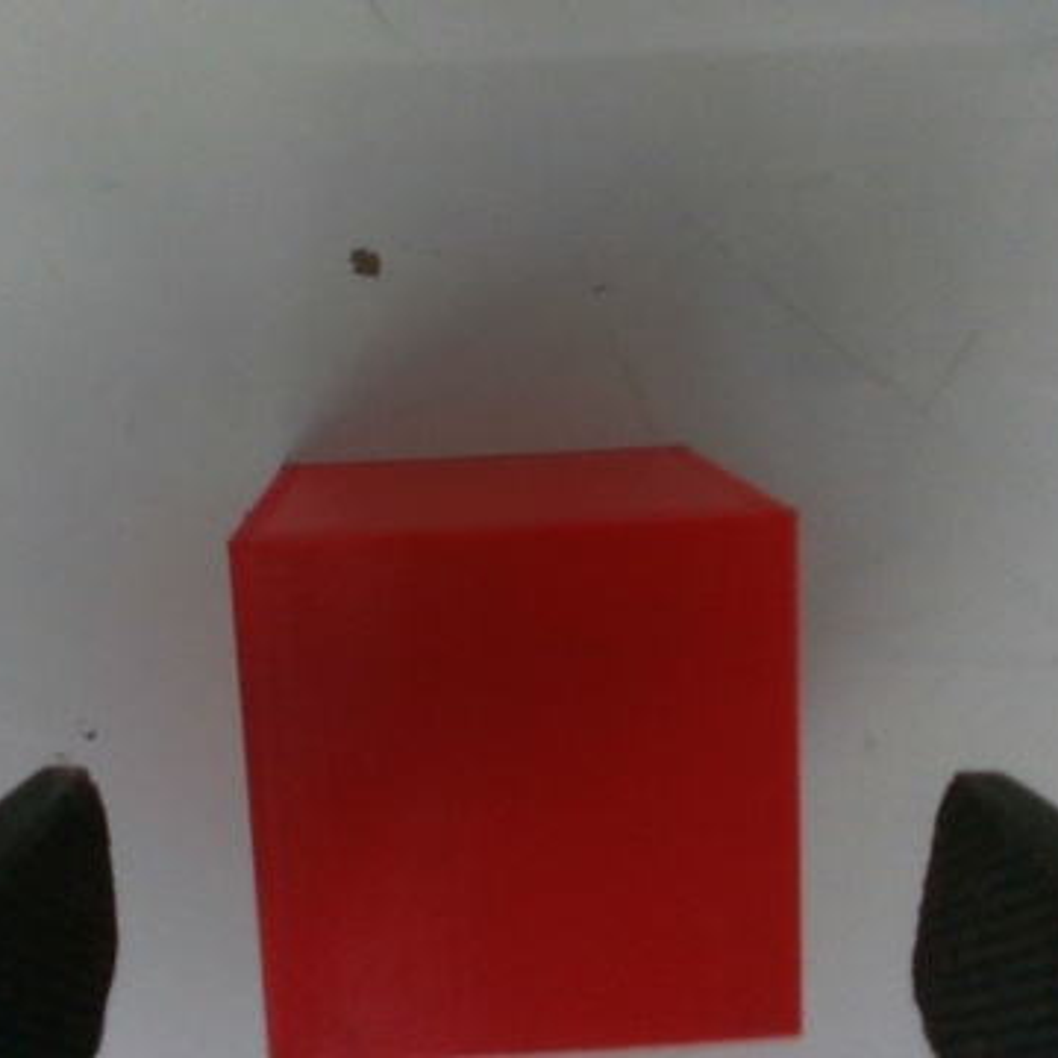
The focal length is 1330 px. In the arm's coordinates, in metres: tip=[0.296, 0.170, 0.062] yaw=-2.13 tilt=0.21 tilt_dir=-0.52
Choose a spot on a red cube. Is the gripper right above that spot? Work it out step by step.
Red cube: at (521, 630)
Where the gripper would land: (515, 879)
Error right in the image ≈ 0.000 m
Error up in the image ≈ 0.022 m
Image right, in the arm's axes = (cos(yaw), sin(yaw)) = (cos(-2.13), sin(-2.13)) = (-0.531, -0.848)
Image up, in the arm's axes = (-sin(yaw), cos(yaw)) = (0.848, -0.531)
Move = error right · image right + error up · image up = 0.000 · (-0.531, -0.848) + 0.022 · (0.848, -0.531) = (0.019, -0.012) m
Target = tip + move = (0.296, 0.170) + (0.019, -0.012) = (0.315, 0.158) m
Length of the move = √(0.019² + (-0.012)²) = 0.022 m
Lined up (within 0.02 m)? 0.022 ≥ 0.02, so no
